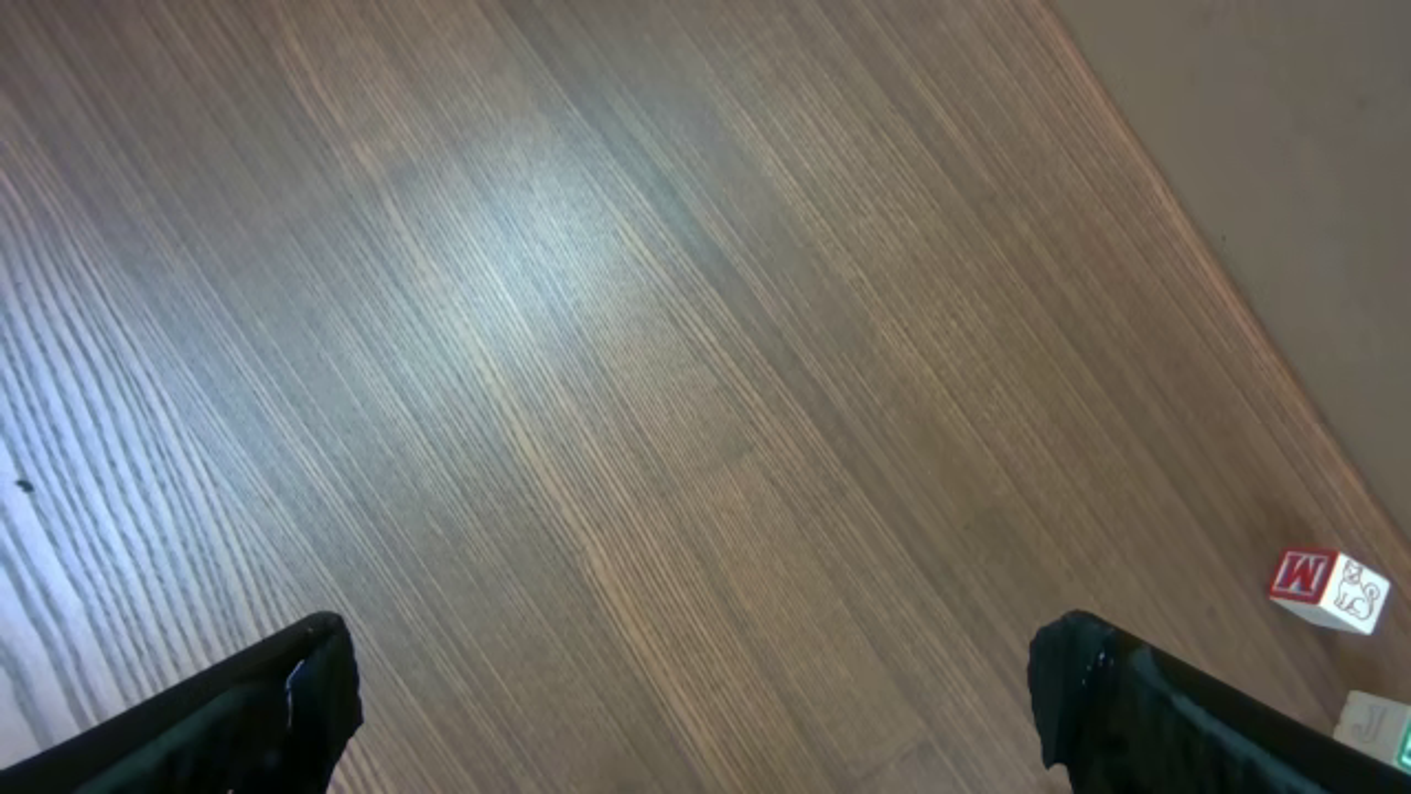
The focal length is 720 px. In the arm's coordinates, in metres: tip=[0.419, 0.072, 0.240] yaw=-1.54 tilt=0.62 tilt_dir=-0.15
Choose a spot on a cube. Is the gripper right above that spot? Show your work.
Cube: pixel (1326, 585)
Spot straight below the gripper: (636, 548)
Gap right in the picture: about 0.338 m
Gap up in the picture: about -0.017 m
Picture right, in the arm's axes = (cos(yaw), sin(yaw)) = (cos(-1.54), sin(-1.54)) = (0.031, -1.000)
Picture up, in the arm's axes = (-sin(yaw), cos(yaw)) = (1.000, 0.031)
Move = gap right * picture right + gap up * picture up = 0.338 * (0.031, -1.000) + (-0.017) * (1.000, 0.031) = (-0.007, -0.339) m
Target = tip + move = (0.419, 0.072) + (-0.007, -0.339) = (0.412, -0.267) m
Distance to move = sqrt((-0.007)^2 + (-0.339)^2) = 0.339 m
Lined up (within 0.02 m)? 0.339 >= 0.02, so no
